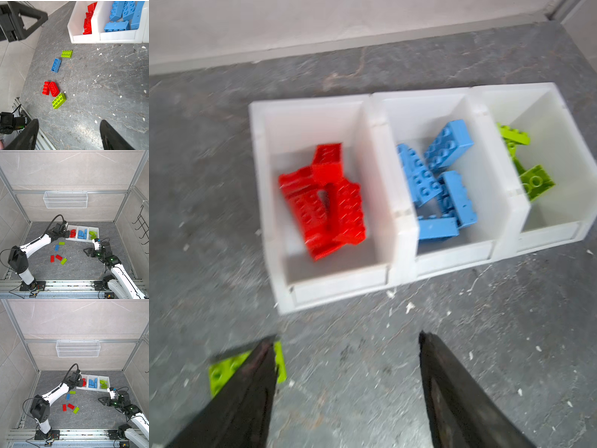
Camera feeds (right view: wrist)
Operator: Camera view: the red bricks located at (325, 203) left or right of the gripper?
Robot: From what I can see, left.
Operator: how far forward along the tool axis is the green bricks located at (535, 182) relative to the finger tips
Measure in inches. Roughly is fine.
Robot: That'd be 9 in.
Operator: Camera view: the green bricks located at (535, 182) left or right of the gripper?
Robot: The answer is right.
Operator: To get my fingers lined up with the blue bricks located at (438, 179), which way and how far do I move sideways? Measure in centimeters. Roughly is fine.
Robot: Close to 11 cm to the right.
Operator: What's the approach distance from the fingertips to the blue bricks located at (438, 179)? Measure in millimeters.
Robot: 236 mm in the pointing direction.
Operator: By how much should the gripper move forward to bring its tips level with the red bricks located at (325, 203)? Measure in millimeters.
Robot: About 198 mm along the axis.
